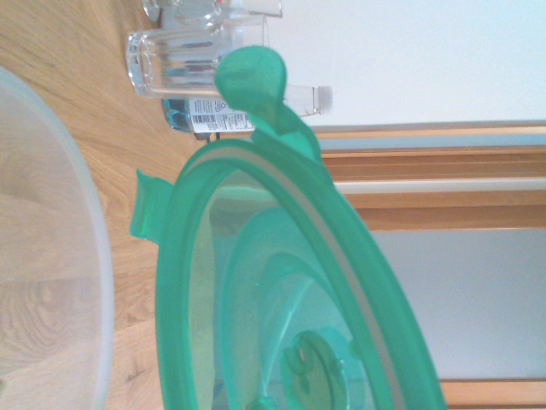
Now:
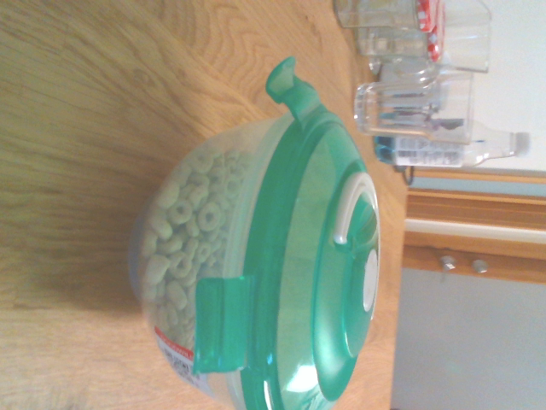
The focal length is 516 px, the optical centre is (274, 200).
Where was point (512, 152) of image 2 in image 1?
[315, 109]
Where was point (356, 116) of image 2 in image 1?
[131, 74]
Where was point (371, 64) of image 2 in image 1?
[146, 8]
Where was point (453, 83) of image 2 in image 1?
[246, 30]
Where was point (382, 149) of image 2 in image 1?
[175, 115]
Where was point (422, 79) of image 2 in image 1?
[209, 24]
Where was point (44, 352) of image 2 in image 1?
out of view
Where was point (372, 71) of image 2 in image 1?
[149, 16]
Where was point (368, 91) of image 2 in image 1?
[144, 41]
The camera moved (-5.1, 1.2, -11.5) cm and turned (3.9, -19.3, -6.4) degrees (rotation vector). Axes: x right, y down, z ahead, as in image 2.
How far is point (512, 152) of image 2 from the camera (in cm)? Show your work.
In image 1: (315, 109)
Lens distortion: small
Corrected for the turn = (315, 109) rotated by (-3.9, 19.3, 6.4) degrees = (510, 154)
Disparity in x = 510 − 512 = -2 px, too small to triangulate
Depth by eye ≈ 68.1 cm
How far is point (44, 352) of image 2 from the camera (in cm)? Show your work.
In image 1: out of view, so can't triangulate
Depth by eye ≈ 22.7 cm
